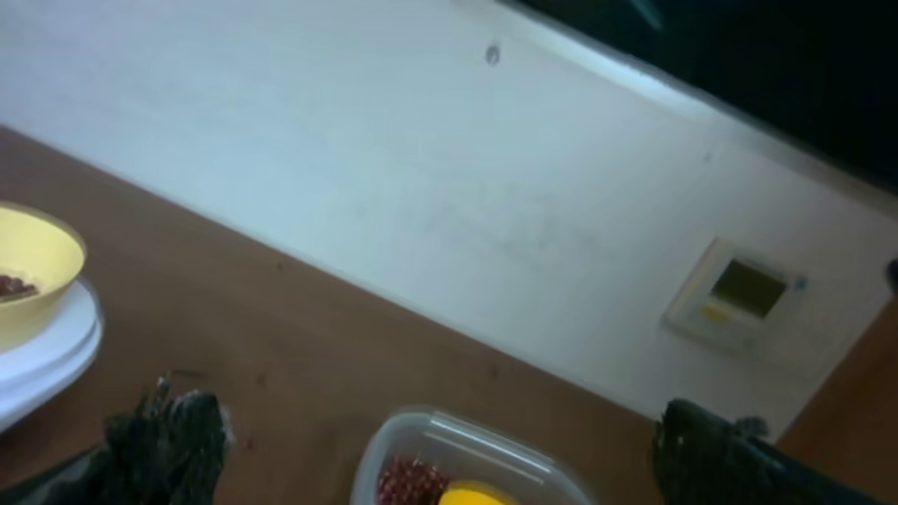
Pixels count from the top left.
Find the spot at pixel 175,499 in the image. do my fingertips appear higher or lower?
higher
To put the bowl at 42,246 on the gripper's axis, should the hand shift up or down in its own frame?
down
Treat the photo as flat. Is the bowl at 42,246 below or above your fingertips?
above
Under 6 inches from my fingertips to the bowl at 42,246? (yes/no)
no
